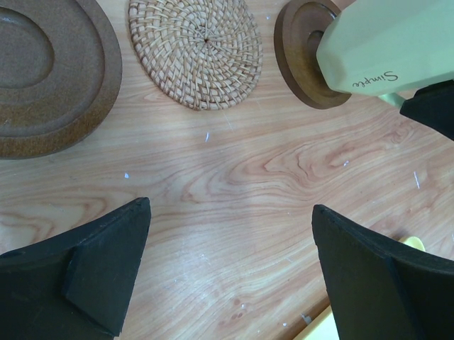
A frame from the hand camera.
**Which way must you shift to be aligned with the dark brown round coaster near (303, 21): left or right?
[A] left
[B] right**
[B]

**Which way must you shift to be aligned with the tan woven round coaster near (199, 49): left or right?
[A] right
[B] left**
[B]

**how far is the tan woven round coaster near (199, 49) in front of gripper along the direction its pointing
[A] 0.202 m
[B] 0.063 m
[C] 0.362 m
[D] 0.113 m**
[D]

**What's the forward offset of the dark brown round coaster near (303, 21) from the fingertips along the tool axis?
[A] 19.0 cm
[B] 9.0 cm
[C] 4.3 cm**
[A]

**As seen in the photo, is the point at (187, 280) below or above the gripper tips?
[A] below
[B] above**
[A]

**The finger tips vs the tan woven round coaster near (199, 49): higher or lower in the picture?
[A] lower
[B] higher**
[A]

